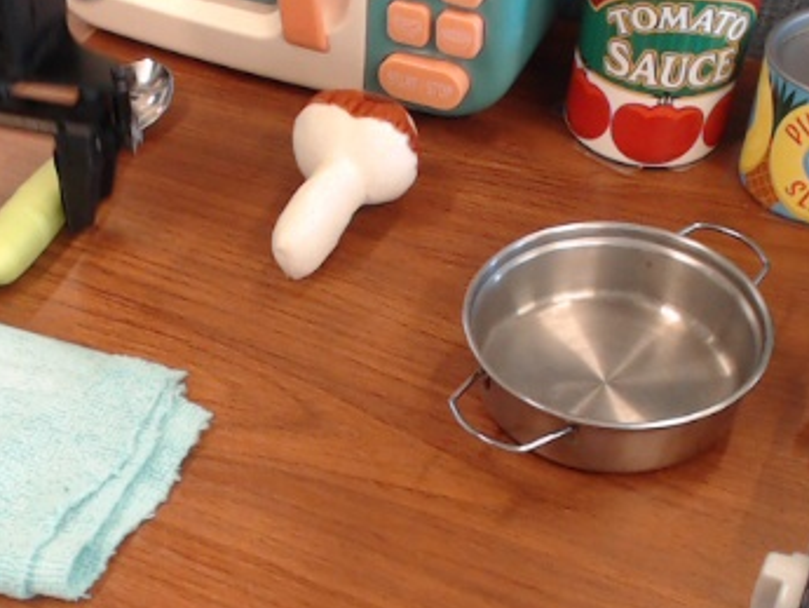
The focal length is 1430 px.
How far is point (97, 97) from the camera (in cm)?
51.6
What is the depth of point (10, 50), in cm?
49.8
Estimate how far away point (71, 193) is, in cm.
53.3
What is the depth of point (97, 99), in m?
0.515
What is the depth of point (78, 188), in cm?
53.0
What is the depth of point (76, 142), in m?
0.515
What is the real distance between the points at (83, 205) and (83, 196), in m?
0.005
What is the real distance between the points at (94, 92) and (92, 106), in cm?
0.8
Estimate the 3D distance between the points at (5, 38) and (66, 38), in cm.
3.3
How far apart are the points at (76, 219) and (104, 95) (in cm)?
5.1
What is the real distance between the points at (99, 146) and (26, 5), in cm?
5.5
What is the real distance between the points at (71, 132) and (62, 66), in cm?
2.3
